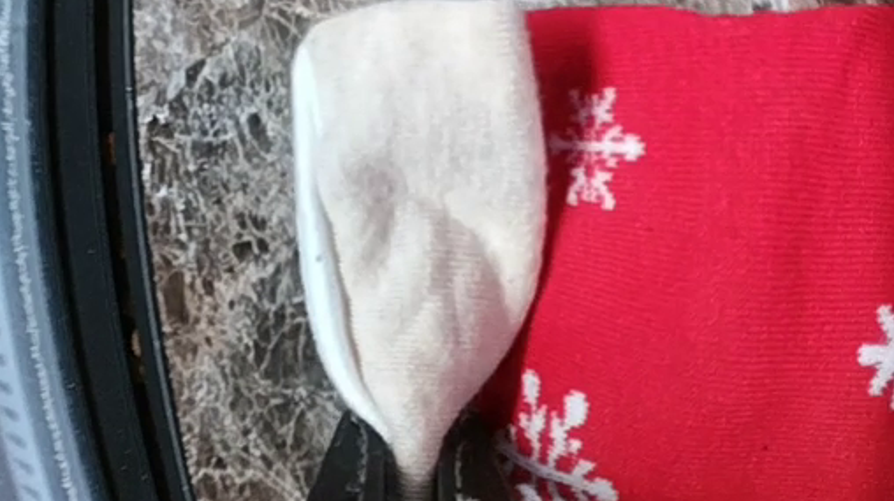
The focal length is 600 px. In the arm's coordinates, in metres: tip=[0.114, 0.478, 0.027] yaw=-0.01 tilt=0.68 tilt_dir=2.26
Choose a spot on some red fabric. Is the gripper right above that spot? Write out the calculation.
Red fabric: pixel (796, 185)
Going straight down, the gripper lands at: (413, 444)
Offset right in the picture ≈ 0.046 m
Offset up in the picture ≈ 0.037 m
Picture right, in the arm's axes = (cos(yaw), sin(yaw)) = (cos(-0.01), sin(-0.01)) = (1.000, -0.010)
Picture up, in the arm's axes = (-sin(yaw), cos(yaw)) = (0.010, 1.000)
Move = offset right × picture right + offset up × picture up = 0.046 × (1.000, -0.010) + 0.037 × (0.010, 1.000) = (0.046, 0.037) m
Goal = tip + move = (0.114, 0.478) + (0.046, 0.037) = (0.160, 0.515) m
Length of the move = √(0.046² + 0.037²) = 0.059 m
Lined up (within 0.02 m)? 0.059 ≥ 0.02, so no
